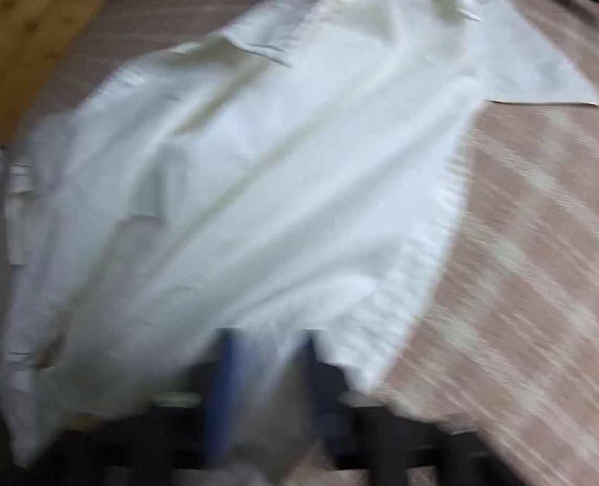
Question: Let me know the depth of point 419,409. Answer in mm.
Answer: 91 mm

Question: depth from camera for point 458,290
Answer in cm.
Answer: 9.6 cm

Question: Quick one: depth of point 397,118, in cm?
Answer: 10.9 cm

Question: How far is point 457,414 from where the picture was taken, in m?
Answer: 0.085 m

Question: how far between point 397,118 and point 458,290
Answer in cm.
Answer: 6.4 cm

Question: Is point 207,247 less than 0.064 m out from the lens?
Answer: no

